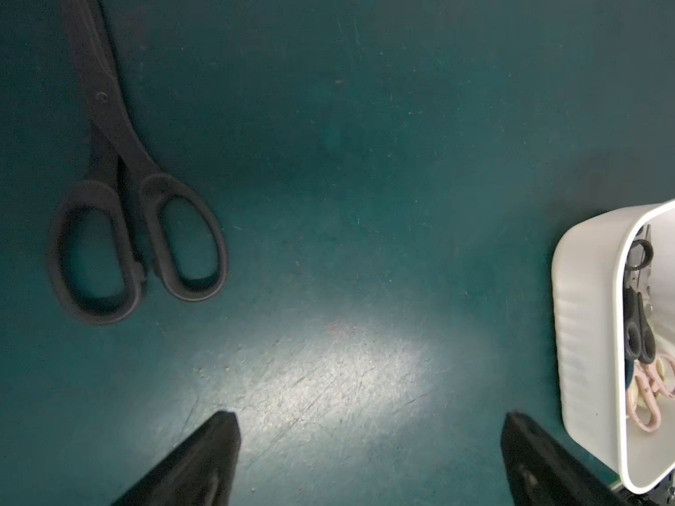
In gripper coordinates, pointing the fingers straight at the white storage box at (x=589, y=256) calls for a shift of 18 centimeters right and 2 centimeters down.
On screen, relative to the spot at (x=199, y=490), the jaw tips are higher.
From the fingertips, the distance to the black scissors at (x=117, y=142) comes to 17 centimeters.
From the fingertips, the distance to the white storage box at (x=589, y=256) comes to 24 centimeters.
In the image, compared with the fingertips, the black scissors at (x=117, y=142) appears higher.
